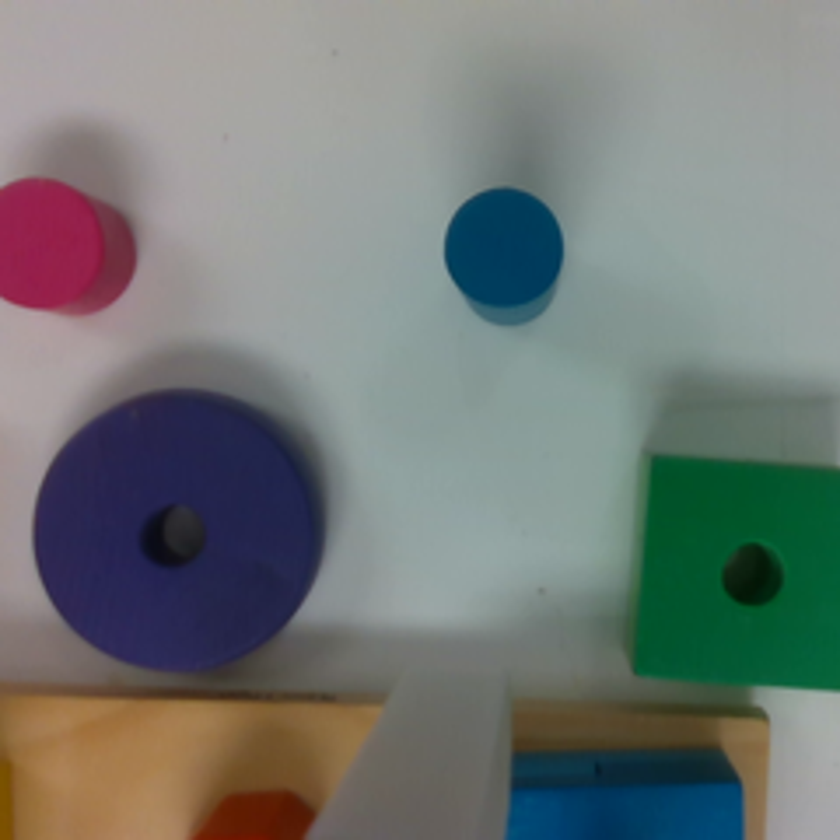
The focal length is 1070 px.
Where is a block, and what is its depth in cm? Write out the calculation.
Pixel: (747, 596)
Edges: (740, 685), (759, 462)
Size in pixels = sqrt((759 - 740)^2 + (685 - 462)^2) = 224 px
Physical size ≈ 6.1 cm
Depth = focal length * physical size / size in pixels = 1070 * 6.1 / 224 = 29.1 cm
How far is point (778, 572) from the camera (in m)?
0.296
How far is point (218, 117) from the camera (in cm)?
31.3
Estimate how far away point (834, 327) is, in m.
0.321
